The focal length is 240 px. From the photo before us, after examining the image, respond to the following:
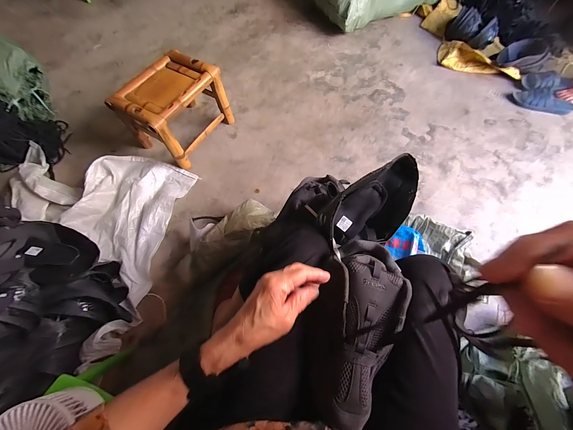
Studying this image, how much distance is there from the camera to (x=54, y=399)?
0.41m

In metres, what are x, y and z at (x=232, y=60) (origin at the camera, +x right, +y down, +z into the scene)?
(-0.317, -0.914, 1.436)

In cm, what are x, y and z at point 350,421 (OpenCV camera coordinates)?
(7.7, 24.8, 29.2)

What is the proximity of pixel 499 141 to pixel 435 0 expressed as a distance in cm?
114.7

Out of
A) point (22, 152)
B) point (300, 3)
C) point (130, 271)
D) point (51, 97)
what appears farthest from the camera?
point (300, 3)

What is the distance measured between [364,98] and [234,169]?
0.75 metres

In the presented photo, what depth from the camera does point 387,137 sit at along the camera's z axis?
3.610ft

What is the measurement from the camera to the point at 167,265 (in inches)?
33.85

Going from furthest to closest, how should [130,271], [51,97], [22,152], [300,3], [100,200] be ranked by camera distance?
1. [300,3]
2. [51,97]
3. [22,152]
4. [100,200]
5. [130,271]

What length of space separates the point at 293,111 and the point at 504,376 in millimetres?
1209

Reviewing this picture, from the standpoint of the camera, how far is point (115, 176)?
103.1 cm

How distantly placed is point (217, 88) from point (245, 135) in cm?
22.8

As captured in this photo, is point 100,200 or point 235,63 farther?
point 235,63

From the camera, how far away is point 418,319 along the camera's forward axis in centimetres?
34.2

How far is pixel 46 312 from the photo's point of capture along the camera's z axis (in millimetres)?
668

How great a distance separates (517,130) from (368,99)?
66.1 cm

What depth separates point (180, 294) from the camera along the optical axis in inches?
31.26

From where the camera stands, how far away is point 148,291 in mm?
819

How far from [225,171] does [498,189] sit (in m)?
1.10

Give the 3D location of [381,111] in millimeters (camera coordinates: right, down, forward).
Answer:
(456, -495, 1167)

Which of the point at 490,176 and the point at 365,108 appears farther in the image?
the point at 365,108

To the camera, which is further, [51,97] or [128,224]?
[51,97]

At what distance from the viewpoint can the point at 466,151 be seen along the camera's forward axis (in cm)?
103.6
